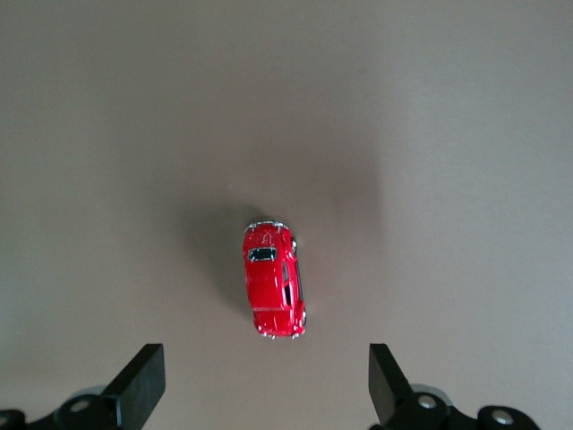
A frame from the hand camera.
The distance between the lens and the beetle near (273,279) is 27.9 cm.
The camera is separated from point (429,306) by 29.0 cm.
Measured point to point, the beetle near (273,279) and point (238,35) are 19.7 cm apart.
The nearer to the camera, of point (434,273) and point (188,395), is point (434,273).
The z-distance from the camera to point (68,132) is 33.3 cm.
